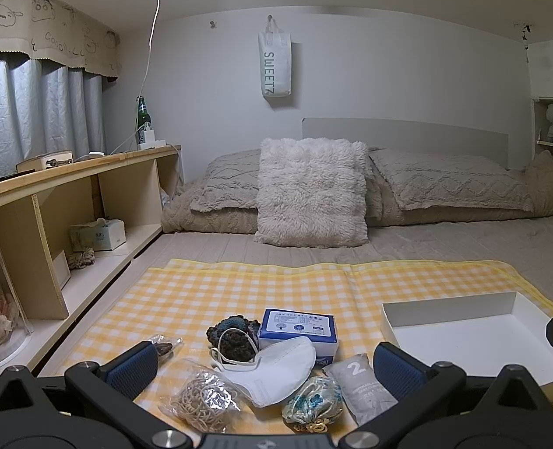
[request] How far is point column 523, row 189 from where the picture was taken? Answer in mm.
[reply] About 1153 millimetres from the camera.
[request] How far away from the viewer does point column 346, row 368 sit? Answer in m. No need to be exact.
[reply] I'd say 0.43 metres.
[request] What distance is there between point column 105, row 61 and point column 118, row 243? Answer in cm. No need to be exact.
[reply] It comes to 91 centimetres.
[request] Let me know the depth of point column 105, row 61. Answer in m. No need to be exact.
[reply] It's roughly 1.21 metres from the lens.
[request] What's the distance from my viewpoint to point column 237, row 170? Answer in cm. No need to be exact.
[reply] 120 centimetres, roughly.
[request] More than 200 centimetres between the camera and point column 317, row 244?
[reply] nope
